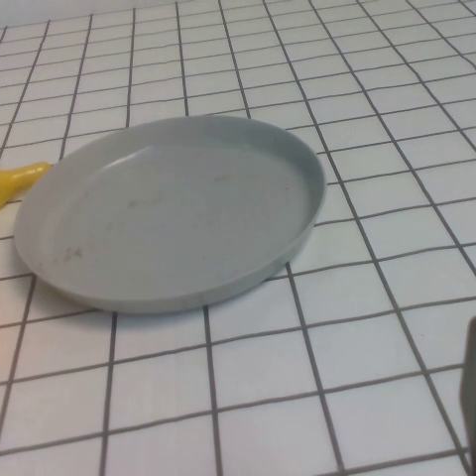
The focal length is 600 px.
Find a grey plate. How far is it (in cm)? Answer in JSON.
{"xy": [172, 208], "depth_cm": 40.4}
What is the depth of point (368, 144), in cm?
46.4
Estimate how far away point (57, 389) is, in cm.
30.0
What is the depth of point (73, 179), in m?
0.425
